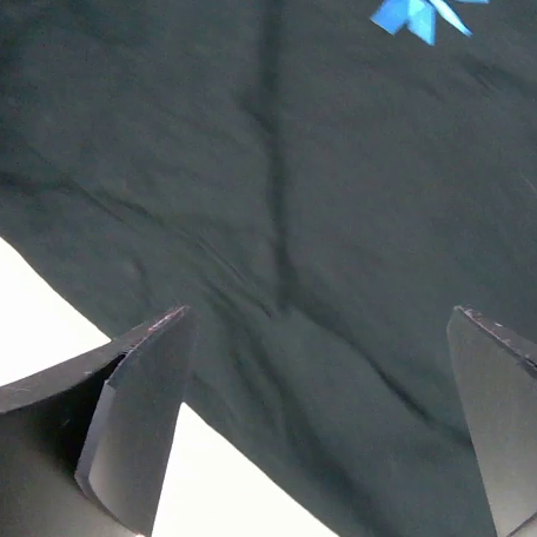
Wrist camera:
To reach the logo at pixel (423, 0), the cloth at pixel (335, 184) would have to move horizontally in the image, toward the right.
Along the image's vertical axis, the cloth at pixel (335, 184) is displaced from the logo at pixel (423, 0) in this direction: down.
